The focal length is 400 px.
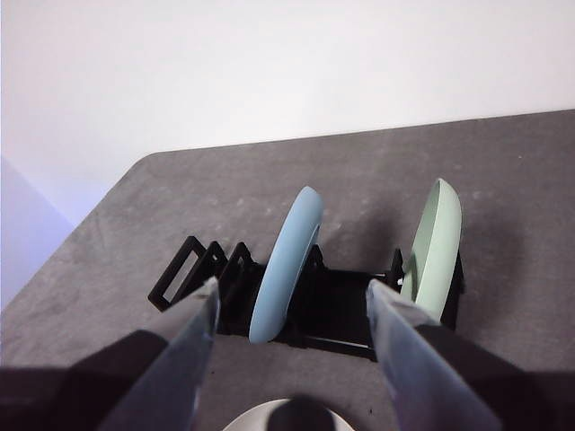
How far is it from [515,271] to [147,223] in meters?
0.680

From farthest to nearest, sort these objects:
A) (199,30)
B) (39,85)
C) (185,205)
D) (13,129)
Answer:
(13,129)
(39,85)
(185,205)
(199,30)

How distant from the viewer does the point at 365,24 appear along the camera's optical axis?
672mm

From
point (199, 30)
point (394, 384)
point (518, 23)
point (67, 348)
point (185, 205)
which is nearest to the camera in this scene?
point (394, 384)

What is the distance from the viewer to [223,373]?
20.86 inches

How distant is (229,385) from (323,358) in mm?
126

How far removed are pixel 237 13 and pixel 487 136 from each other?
1.592 feet

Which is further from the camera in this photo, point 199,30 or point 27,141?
point 27,141

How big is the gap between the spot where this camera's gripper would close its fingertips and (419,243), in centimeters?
39.0

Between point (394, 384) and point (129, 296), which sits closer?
point (394, 384)

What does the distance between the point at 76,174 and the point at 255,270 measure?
934mm

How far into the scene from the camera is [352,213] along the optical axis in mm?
661

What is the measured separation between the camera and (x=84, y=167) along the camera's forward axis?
1243 mm

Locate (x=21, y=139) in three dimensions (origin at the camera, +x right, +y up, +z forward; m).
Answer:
(-0.840, 0.230, 1.249)

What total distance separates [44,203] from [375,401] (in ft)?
4.521

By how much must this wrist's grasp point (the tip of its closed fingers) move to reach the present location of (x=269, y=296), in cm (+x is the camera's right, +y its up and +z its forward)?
(-2.5, -5.5, 26.6)

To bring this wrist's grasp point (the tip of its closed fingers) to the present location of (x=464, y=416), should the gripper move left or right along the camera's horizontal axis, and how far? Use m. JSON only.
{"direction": "right", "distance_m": 0.032}

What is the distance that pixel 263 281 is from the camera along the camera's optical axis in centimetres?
39.3

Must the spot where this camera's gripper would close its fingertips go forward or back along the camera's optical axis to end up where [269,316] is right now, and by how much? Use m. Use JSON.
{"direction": "forward", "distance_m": 0.284}

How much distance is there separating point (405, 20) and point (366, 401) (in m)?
0.560

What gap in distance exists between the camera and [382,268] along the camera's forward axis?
56.3cm

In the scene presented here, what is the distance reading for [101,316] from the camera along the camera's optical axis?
69.6cm

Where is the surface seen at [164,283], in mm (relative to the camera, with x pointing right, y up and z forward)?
(-187, -99, 584)

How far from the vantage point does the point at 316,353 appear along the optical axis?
0.505 m

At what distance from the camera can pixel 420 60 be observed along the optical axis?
683mm

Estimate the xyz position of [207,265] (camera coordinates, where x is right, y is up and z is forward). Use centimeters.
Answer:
(-13.1, -7.7, 61.0)

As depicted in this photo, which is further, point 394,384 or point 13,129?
point 13,129
